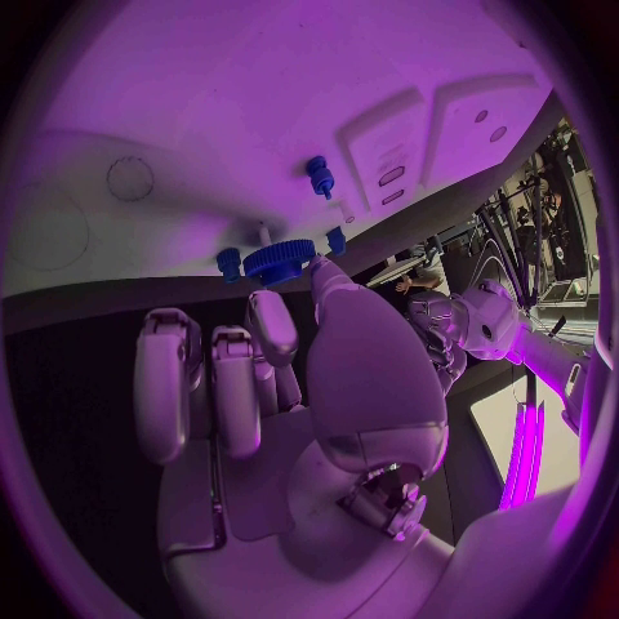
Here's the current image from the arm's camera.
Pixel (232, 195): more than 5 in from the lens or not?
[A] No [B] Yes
[A] No
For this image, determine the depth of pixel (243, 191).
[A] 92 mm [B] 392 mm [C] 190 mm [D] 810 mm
[A] 92 mm
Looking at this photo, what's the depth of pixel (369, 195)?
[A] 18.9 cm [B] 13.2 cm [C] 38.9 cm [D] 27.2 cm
[B] 13.2 cm
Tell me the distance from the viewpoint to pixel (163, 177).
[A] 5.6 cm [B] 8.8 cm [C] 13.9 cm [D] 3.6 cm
[A] 5.6 cm
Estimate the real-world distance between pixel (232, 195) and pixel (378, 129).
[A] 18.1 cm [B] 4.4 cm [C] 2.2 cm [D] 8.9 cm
[D] 8.9 cm
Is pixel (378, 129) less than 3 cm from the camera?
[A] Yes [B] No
[B] No
